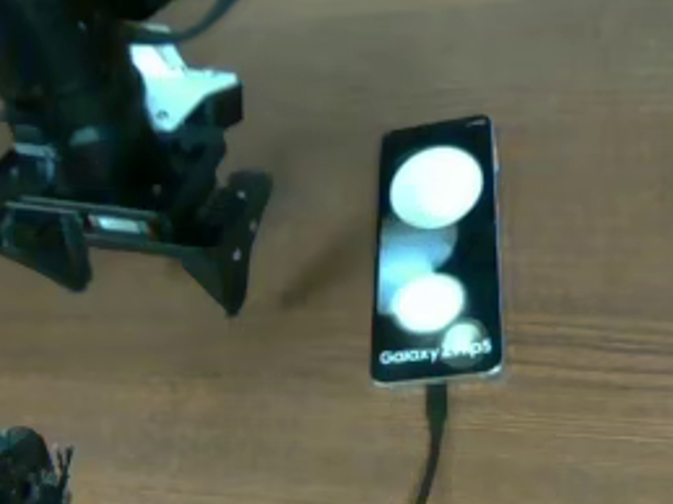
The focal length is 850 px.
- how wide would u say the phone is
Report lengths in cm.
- My estimate is 7.0 cm.
